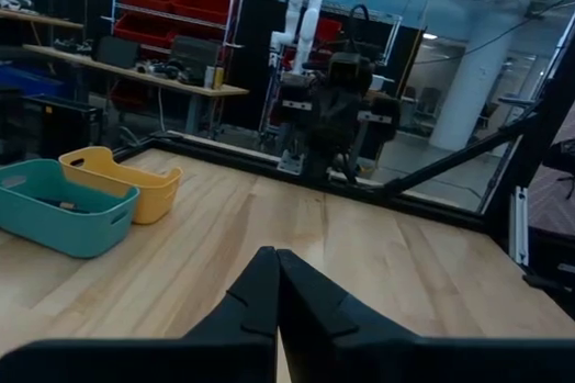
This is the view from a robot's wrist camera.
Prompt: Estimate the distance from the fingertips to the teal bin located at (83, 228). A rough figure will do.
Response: 31 centimetres

